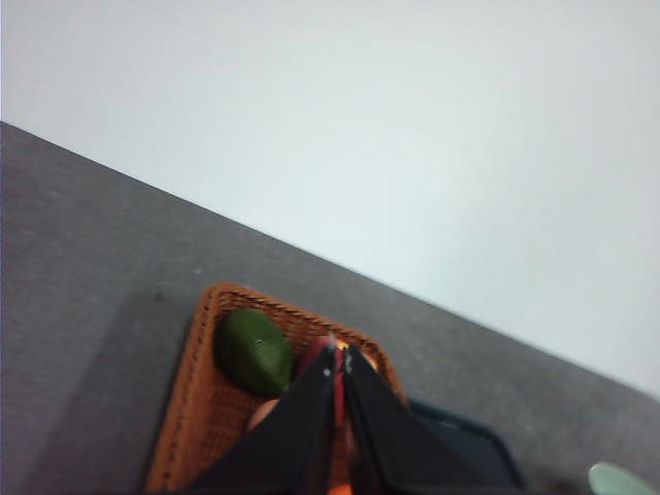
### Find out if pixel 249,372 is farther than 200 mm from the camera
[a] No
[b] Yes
b

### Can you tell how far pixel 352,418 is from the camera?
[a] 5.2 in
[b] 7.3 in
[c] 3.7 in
c

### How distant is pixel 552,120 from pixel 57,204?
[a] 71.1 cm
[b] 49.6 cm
a

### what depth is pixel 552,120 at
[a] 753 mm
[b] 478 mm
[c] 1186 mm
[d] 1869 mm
a

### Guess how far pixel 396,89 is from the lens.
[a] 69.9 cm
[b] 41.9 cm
a

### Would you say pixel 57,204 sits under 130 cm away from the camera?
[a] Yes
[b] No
a

